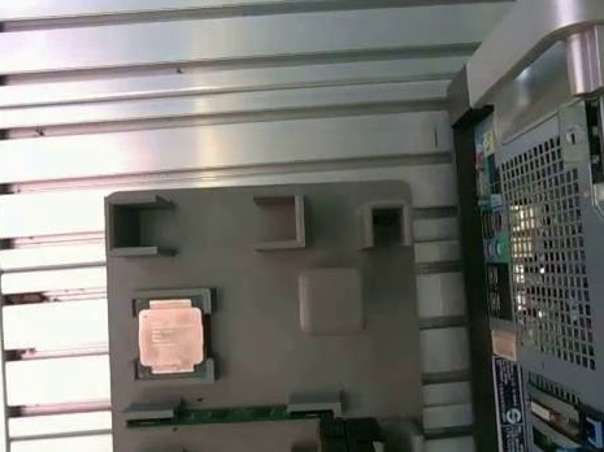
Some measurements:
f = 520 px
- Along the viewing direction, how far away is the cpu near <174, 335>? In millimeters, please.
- 344 millimeters
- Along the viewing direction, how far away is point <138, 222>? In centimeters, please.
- 36.2 centimeters
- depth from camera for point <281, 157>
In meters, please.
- 0.375 meters
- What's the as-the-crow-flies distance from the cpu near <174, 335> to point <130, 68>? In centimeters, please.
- 19.6 centimeters
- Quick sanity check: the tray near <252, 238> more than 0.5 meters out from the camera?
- no
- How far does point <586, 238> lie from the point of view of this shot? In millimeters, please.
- 224 millimeters
